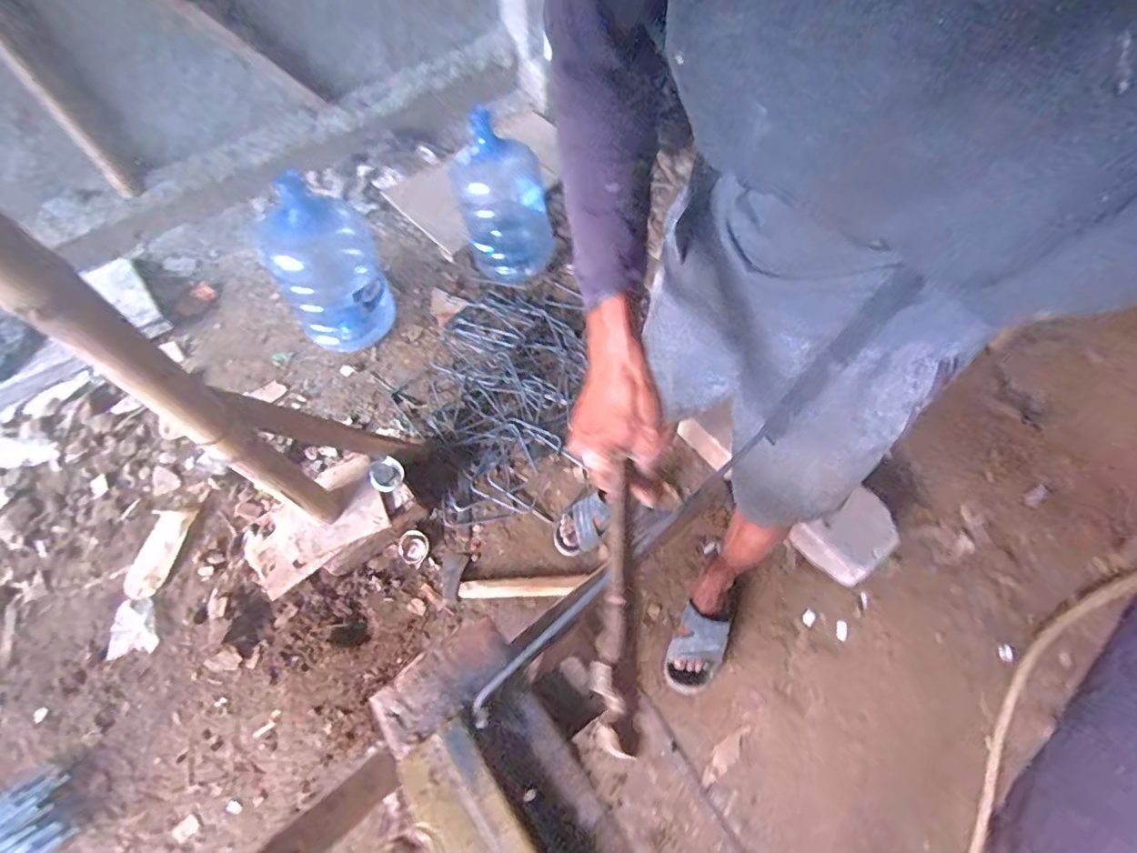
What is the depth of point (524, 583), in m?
1.19
